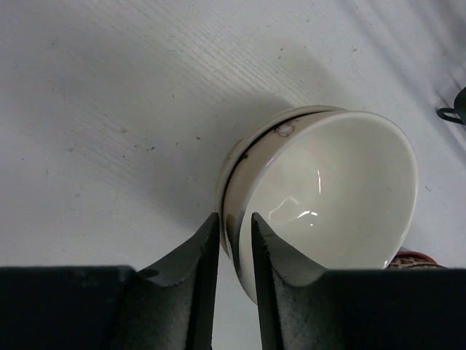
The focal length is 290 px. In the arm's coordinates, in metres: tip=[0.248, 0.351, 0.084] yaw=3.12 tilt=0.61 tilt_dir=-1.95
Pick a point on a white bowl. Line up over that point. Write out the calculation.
White bowl: pixel (329, 178)
Going straight down, the gripper lands at: (236, 214)
Offset right in the picture ≈ 0.076 m
Offset up in the picture ≈ 0.003 m
Picture right, in the arm's axes = (cos(yaw), sin(yaw)) = (cos(3.12), sin(3.12)) = (-1.000, 0.022)
Picture up, in the arm's axes = (-sin(yaw), cos(yaw)) = (-0.022, -1.000)
Move = offset right × picture right + offset up × picture up = 0.076 × (-1.000, 0.022) + 0.003 × (-0.022, -1.000) = (-0.076, -0.001) m
Goal = tip + move = (0.248, 0.351) + (-0.076, -0.001) = (0.172, 0.350) m
Distance to move = √((-0.076)² + (-0.001)²) = 0.076 m
Already lined up (within 0.02 m)? 0.076 ≥ 0.02, so no
